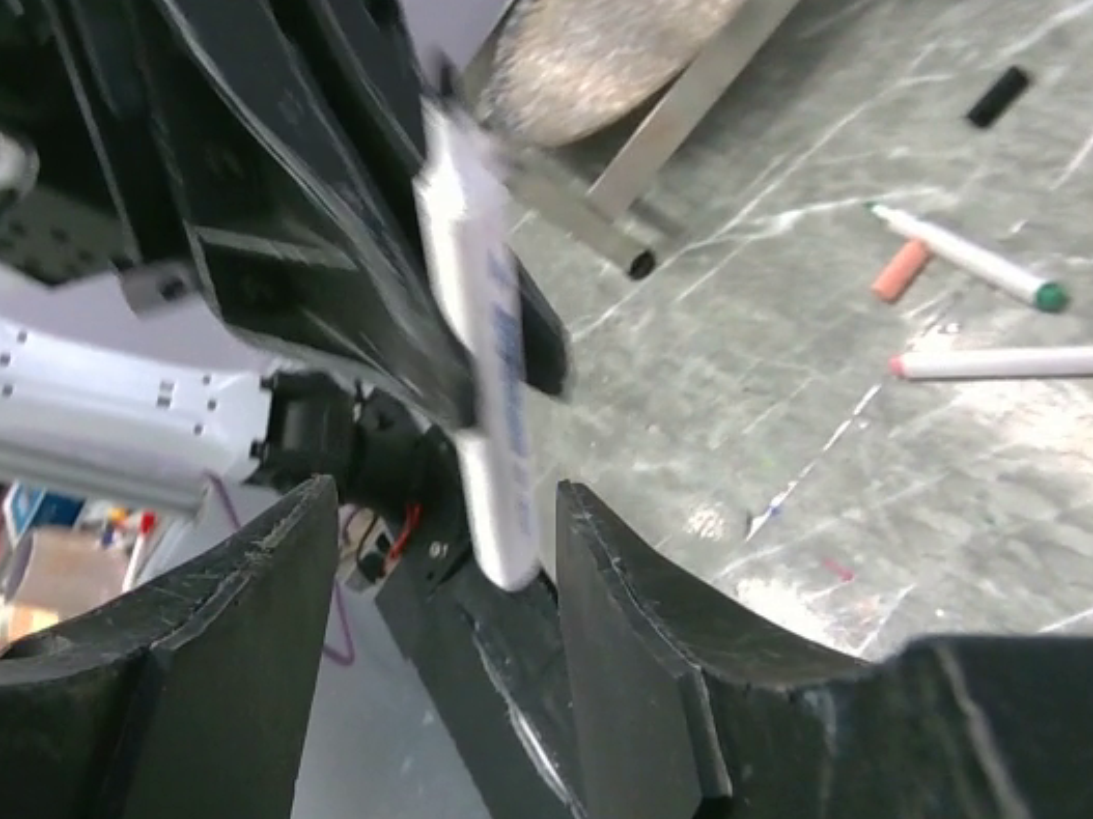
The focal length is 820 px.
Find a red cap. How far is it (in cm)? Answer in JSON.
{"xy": [903, 268], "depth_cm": 41.3}
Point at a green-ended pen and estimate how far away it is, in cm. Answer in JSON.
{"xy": [965, 260], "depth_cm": 39.4}
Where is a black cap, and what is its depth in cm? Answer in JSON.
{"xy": [998, 98], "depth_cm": 40.7}
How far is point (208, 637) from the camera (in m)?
0.08
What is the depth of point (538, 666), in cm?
50.5
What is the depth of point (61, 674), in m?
0.06
